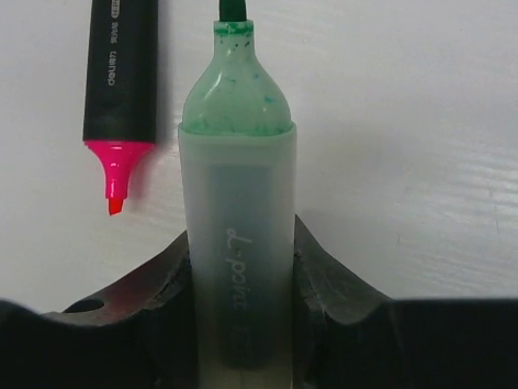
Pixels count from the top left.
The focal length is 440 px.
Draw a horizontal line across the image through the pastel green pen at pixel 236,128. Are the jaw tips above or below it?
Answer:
below
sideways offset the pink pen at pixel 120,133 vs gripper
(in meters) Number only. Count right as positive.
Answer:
-0.046
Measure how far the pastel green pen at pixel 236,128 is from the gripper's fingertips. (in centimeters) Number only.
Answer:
7.1
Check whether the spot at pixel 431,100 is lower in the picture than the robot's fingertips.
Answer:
no
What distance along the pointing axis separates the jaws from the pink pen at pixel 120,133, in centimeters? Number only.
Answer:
2.8
